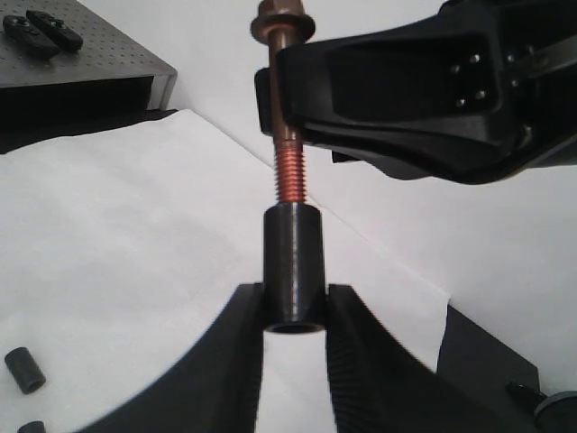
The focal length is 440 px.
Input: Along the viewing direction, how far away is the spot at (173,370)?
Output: That's 7.7 centimeters.
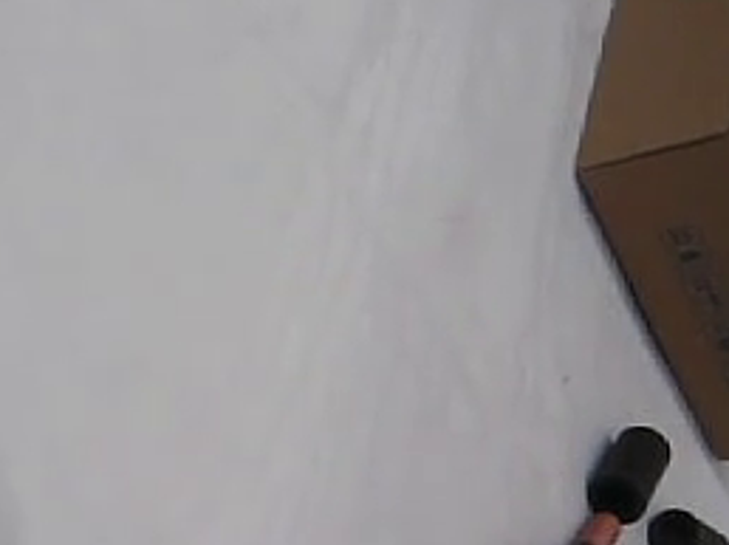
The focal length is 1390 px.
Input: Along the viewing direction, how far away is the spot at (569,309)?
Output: That's 42.4 centimeters.
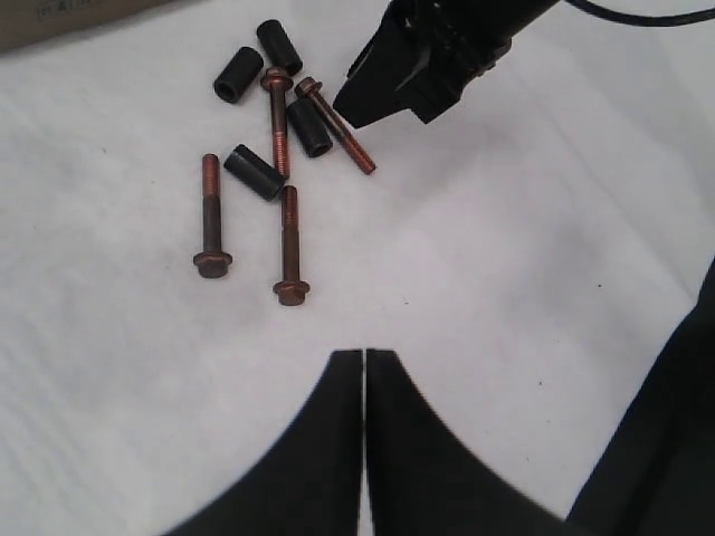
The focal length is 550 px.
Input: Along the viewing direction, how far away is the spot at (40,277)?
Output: That's 25.9 centimeters.
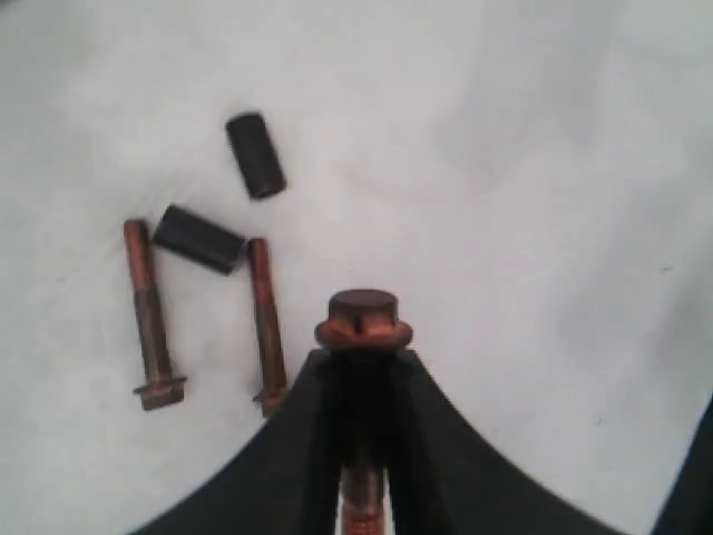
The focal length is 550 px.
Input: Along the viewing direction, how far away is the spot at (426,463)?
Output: That's 7.4 centimeters.
